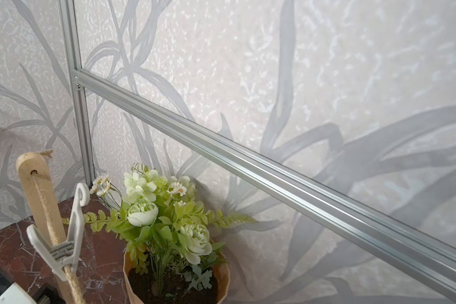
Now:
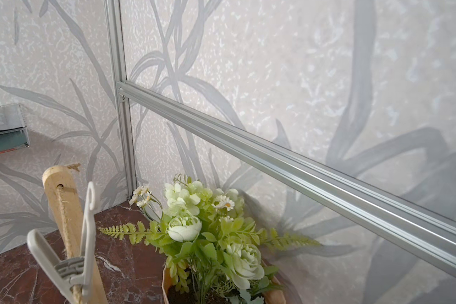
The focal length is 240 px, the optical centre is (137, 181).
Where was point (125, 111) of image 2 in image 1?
[81, 100]
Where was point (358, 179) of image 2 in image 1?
[283, 165]
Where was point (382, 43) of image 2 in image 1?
[299, 52]
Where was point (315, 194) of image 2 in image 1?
[251, 178]
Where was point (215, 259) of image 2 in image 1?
[171, 240]
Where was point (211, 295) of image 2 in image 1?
[167, 273]
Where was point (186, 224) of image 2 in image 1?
[144, 210]
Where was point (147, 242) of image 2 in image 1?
[108, 229]
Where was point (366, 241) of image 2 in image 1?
[289, 216]
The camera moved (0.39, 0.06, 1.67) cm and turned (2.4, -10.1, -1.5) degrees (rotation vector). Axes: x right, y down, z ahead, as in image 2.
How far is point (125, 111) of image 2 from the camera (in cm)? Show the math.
Same point in image 1: (81, 100)
Lens distortion: small, but non-square pixels can throw off triangulation
Depth by eye: about 78.7 cm
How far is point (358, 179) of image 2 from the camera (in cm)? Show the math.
Same point in image 1: (283, 165)
Lens distortion: small
With the camera's turn undone = (283, 165) rotated by (-2.4, 10.1, 1.5) degrees = (349, 179)
Shift in x = 349 - 358 = -9 px, too small to triangulate
Depth by eye: about 28.7 cm
